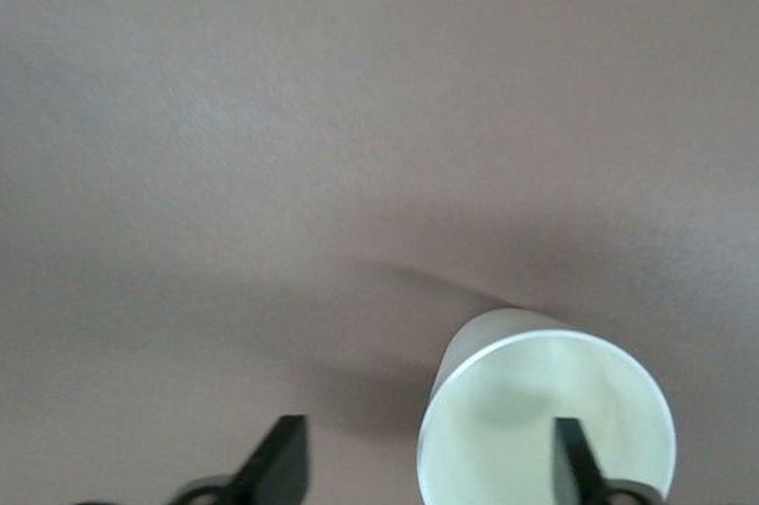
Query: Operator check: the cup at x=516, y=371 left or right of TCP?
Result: Right
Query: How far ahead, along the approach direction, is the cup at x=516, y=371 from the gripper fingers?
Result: About 84mm
